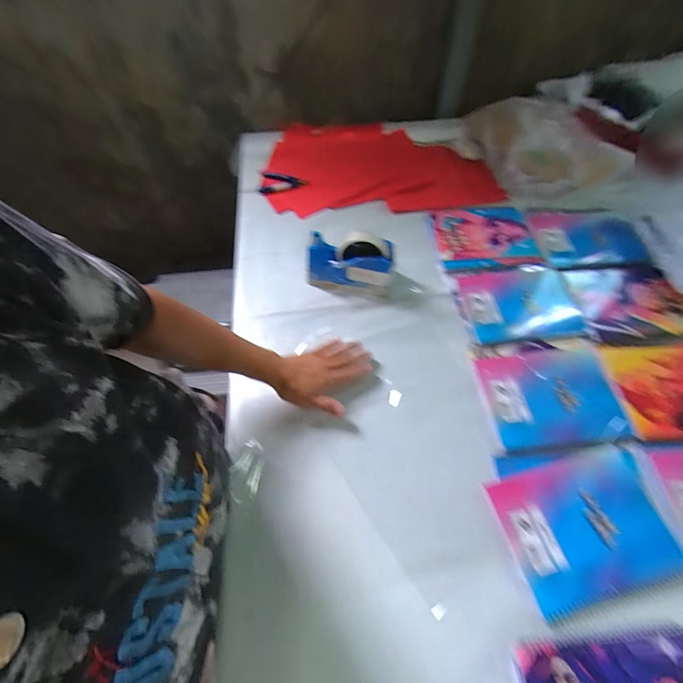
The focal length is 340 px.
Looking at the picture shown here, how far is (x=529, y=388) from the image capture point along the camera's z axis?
0.523 metres

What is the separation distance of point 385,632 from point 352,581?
0.062 meters

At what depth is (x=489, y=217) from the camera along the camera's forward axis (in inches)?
28.59

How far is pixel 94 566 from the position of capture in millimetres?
157

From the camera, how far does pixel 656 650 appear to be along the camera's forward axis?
360 millimetres

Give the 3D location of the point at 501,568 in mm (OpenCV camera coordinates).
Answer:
(191, 271, 402)

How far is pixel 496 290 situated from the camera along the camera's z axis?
2.020 ft

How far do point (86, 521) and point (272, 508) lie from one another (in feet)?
1.048

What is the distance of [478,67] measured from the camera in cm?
99.5

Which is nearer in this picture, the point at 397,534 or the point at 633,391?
the point at 397,534

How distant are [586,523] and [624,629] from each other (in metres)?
0.103

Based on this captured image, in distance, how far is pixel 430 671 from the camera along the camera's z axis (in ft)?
1.213

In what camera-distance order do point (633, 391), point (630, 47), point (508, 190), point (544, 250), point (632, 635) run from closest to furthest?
point (632, 635)
point (633, 391)
point (544, 250)
point (508, 190)
point (630, 47)

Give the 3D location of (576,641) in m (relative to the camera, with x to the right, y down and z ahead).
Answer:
(0.256, 0.327, 0.366)

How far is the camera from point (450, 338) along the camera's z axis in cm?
57.6

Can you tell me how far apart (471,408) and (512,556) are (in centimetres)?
18.9

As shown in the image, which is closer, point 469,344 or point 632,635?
point 632,635

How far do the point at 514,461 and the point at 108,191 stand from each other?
1.358 m

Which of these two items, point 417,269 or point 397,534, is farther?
point 417,269

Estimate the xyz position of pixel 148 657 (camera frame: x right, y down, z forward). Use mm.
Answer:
(-107, 175, 186)

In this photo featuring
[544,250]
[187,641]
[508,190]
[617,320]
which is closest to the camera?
[187,641]

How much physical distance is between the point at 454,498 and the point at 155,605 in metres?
0.362

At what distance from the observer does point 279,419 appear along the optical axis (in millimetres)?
498
